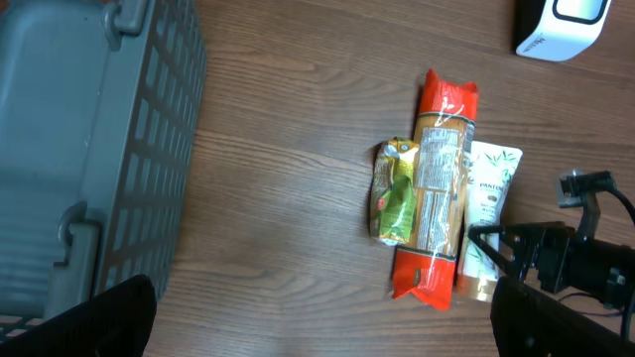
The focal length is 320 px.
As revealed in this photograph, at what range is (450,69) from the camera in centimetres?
46.7

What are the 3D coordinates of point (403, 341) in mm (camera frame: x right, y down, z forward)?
(112, 217, 428)

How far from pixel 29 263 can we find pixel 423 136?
0.51m

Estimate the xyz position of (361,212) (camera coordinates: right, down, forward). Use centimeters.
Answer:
(5.7, 4.5, 43.7)

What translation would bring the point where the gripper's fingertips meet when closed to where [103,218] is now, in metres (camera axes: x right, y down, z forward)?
(-0.117, -0.012, 0.080)

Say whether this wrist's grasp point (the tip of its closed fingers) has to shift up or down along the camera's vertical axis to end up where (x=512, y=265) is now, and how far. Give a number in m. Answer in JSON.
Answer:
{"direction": "down", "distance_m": 0.059}

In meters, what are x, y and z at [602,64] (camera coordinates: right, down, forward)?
(0.438, -0.177, 0.493)

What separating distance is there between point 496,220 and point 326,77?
29.4 centimetres

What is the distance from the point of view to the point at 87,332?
0.234 ft

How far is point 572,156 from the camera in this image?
18.71 inches

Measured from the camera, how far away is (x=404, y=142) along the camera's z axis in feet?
1.29

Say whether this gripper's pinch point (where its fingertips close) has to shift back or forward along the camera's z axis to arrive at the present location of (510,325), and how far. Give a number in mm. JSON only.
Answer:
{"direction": "back", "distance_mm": 17}

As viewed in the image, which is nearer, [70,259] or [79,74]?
[70,259]

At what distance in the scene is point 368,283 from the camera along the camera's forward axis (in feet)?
1.41

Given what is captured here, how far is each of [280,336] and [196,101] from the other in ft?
1.03

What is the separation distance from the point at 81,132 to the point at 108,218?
0.30 meters

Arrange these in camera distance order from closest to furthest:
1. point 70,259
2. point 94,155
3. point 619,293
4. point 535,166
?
point 70,259, point 94,155, point 619,293, point 535,166

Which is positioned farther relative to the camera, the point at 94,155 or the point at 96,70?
the point at 96,70

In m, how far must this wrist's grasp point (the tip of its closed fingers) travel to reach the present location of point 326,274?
0.34

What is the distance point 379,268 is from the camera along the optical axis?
433mm

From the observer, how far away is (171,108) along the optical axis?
27.5cm

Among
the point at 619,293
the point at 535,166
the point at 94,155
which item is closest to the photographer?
the point at 94,155

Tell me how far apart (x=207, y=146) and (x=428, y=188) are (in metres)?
0.29

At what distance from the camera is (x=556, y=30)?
16.69 inches

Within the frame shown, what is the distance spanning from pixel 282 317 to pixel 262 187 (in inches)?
6.72

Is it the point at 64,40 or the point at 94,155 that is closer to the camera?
the point at 94,155

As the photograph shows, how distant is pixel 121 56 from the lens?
18.4 centimetres
